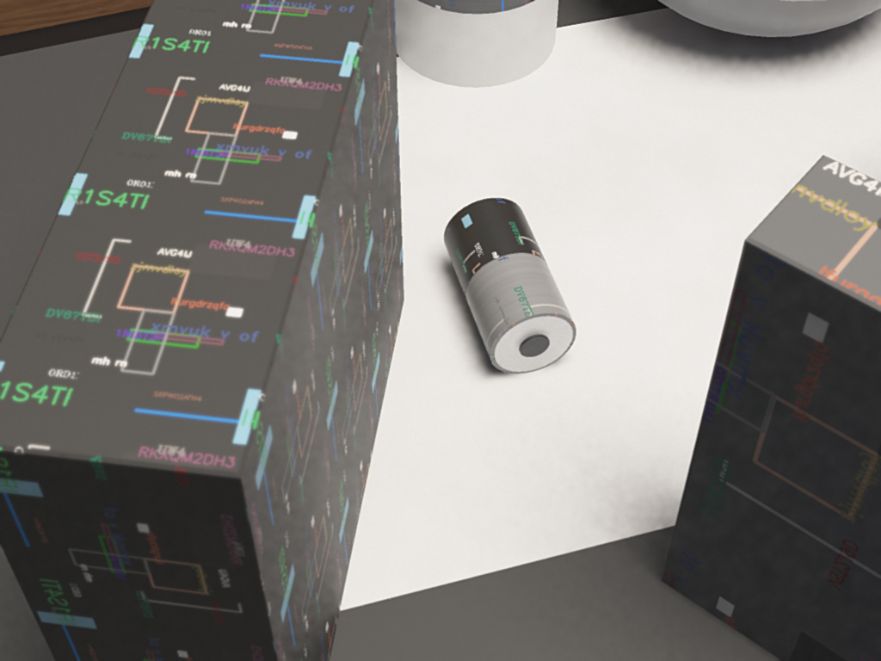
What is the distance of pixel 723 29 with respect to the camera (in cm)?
61.0

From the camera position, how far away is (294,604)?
1.167 feet

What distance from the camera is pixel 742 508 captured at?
0.392 m

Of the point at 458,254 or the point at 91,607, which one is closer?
the point at 91,607

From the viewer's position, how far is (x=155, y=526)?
0.298 meters

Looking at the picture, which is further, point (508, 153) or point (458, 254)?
point (508, 153)

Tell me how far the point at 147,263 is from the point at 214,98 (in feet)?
0.194

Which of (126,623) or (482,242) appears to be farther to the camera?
(482,242)

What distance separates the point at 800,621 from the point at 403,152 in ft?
0.879

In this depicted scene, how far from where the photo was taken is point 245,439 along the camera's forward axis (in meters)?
0.284

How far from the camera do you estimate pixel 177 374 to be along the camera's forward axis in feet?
0.967

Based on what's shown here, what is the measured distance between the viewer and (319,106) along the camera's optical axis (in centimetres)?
35.2

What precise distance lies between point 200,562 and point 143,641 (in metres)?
0.048

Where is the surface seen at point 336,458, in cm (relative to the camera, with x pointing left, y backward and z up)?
(3.0, -40.0, -3.8)

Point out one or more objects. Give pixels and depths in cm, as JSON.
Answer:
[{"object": "battery", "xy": [508, 286], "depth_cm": 48.9}]

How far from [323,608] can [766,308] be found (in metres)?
0.161

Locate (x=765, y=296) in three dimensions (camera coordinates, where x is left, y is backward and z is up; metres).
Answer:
(-0.079, -0.331, 0.008)

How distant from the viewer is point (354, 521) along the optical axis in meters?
0.451
